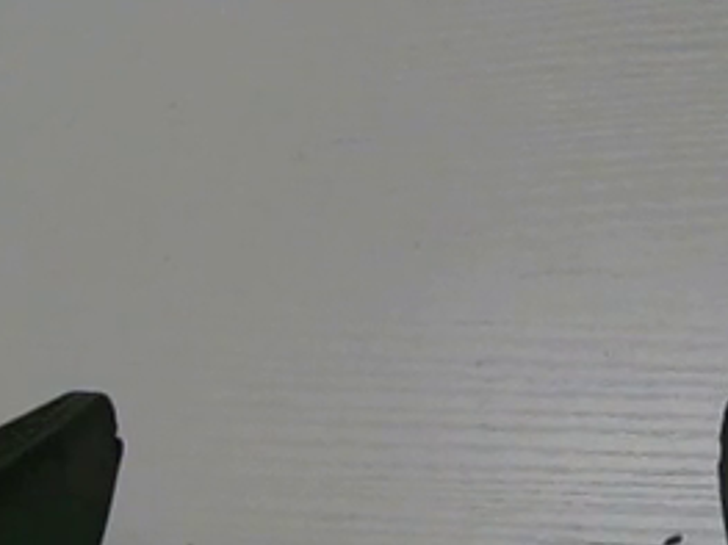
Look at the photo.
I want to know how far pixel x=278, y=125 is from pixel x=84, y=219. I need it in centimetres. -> 5.6 cm
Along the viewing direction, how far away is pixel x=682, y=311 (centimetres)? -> 24.3 cm
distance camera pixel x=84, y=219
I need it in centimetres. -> 28.9 cm
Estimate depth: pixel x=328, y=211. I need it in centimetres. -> 27.5 cm
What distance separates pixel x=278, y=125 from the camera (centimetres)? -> 28.9 cm
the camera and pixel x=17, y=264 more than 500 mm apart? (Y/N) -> N
